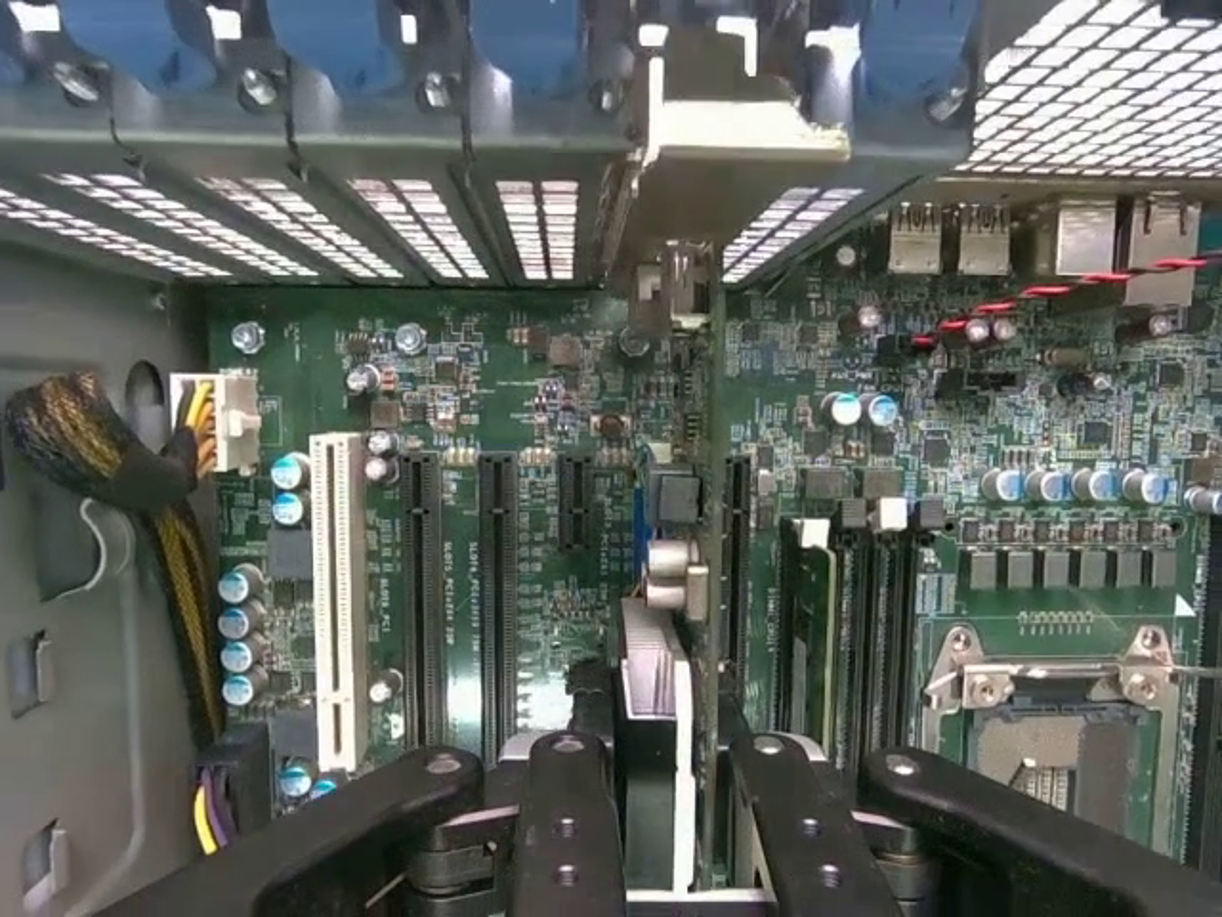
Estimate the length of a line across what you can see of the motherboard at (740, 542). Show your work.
Actual size: about 27.1 cm
Opposite edges: (220, 514), (1205, 567)
Size in the image = sqrt((1205 - 220)^2 + (567 - 514)^2) = 986 px
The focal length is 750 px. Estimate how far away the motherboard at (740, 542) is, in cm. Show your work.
Distance from the camera = focal length * actual size / size in the image = 750 * 27.1 / 986 = 20.6 cm
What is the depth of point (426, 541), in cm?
19.7
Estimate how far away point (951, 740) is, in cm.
21.0
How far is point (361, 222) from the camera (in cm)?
12.5
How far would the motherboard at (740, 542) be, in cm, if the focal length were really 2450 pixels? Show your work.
Distance from the camera = focal length * actual size / size in the image = 2450 * 27.1 / 986 = 67.3 cm
